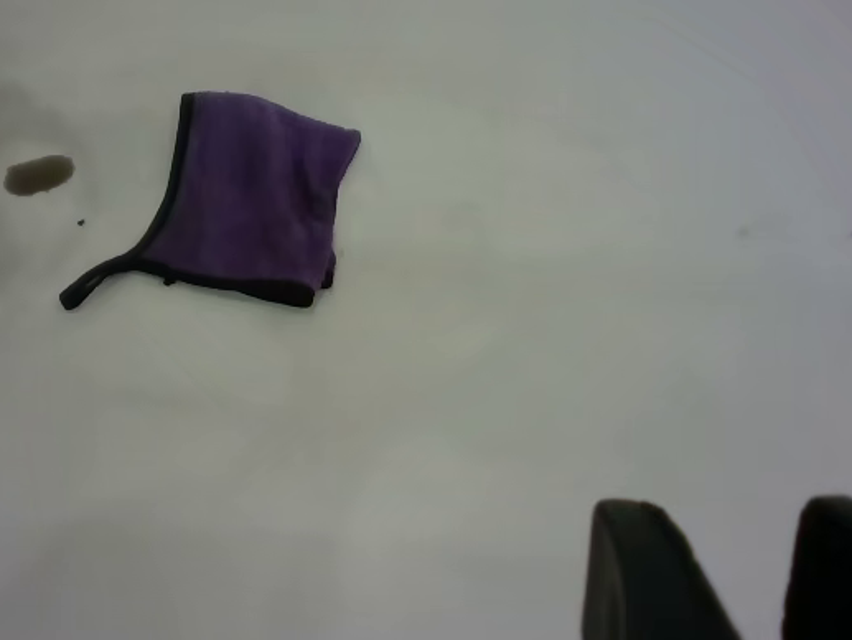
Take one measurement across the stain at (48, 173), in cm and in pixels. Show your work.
Real span ≈ 4.2 cm
Edge pixels: (4, 185), (74, 166)
Span in pixels = sqrt((74 - 4)^2 + (185 - 166)^2) = 73 px
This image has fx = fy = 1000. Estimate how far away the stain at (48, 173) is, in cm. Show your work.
Depth = focal length * real span / span in pixels = 1000 * 4.2 / 73 = 57.5 cm
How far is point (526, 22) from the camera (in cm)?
63.8
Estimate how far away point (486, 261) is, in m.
0.550
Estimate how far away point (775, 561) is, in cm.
46.1
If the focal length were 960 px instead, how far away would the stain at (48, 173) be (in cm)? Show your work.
Depth = focal length * real span / span in pixels = 960 * 4.2 / 73 = 55.2 cm
